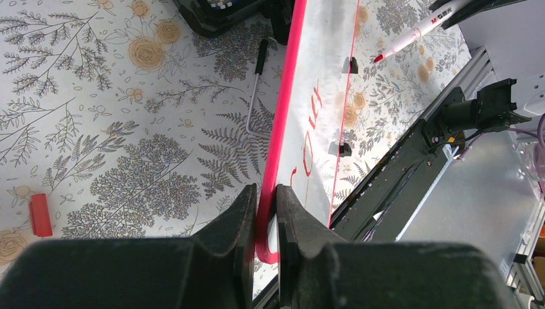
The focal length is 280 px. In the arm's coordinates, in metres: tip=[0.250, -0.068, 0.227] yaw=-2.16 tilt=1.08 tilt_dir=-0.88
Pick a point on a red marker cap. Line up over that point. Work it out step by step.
Red marker cap: pixel (40, 220)
Where the gripper would land: (187, 193)
Gap right in the picture ≈ -0.139 m
Gap up in the picture ≈ -0.028 m
Picture right, in the arm's axes = (cos(yaw), sin(yaw)) = (cos(-2.16), sin(-2.16)) = (-0.556, -0.831)
Picture up, in the arm's axes = (-sin(yaw), cos(yaw)) = (0.831, -0.556)
Move = gap right * picture right + gap up * picture up = -0.139 * (-0.556, -0.831) + (-0.028) * (0.831, -0.556) = (0.054, 0.131) m
Target = tip + move = (0.250, -0.068) + (0.054, 0.131) = (0.304, 0.063) m
Distance to move = sqrt(0.054^2 + 0.131^2) = 0.142 m
Lined up before the move (within 0.02 m)? 0.142 >= 0.02, so no
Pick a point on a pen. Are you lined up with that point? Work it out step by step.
Pen: pixel (441, 14)
Where the gripper would land: (187, 193)
Gap right in the picture ≈ 0.119 m
Gap up in the picture ≈ 0.125 m
Picture right, in the arm's axes = (cos(yaw), sin(yaw)) = (cos(-2.16), sin(-2.16)) = (-0.556, -0.831)
Picture up, in the arm's axes = (-sin(yaw), cos(yaw)) = (0.831, -0.556)
Move = gap right * picture right + gap up * picture up = 0.119 * (-0.556, -0.831) + 0.125 * (0.831, -0.556) = (0.038, -0.168) m
Target = tip + move = (0.250, -0.068) + (0.038, -0.168) = (0.288, -0.236) m
Distance to move = sqrt(0.038^2 + (-0.168)^2) = 0.172 m
Lined up (within 0.02 m)? 0.172 >= 0.02, so no
